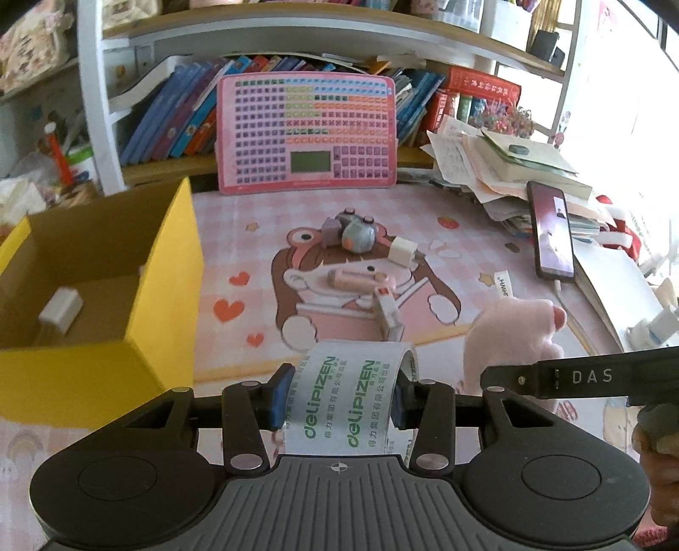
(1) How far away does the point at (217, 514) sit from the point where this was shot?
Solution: 0.04 m
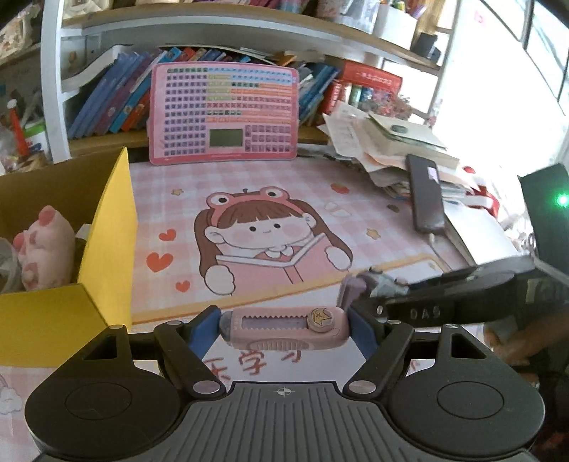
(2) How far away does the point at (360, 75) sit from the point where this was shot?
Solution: 0.60 m
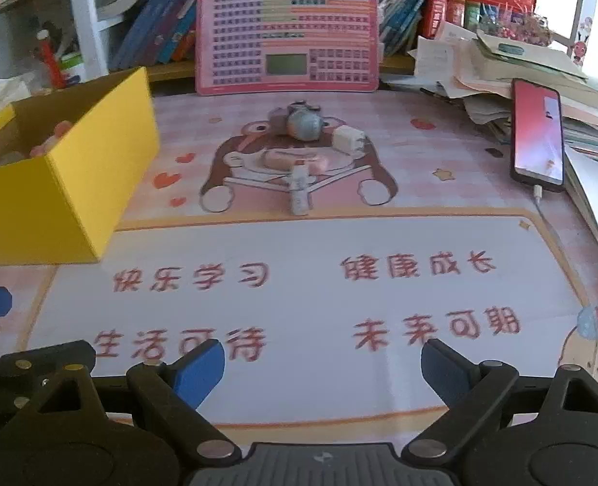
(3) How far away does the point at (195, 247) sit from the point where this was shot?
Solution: 0.31 m
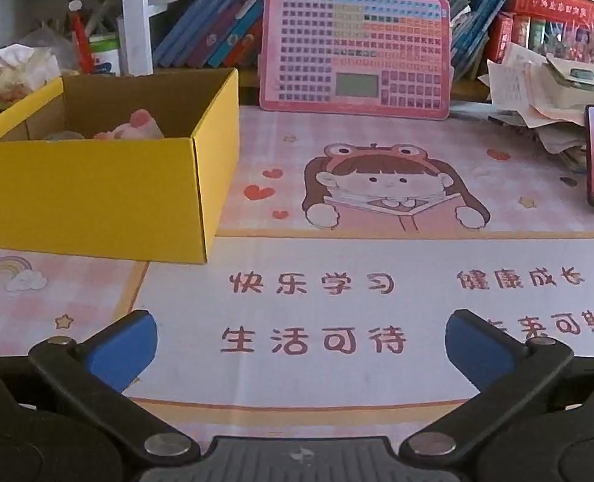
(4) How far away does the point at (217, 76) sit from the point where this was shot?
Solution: 0.49 m
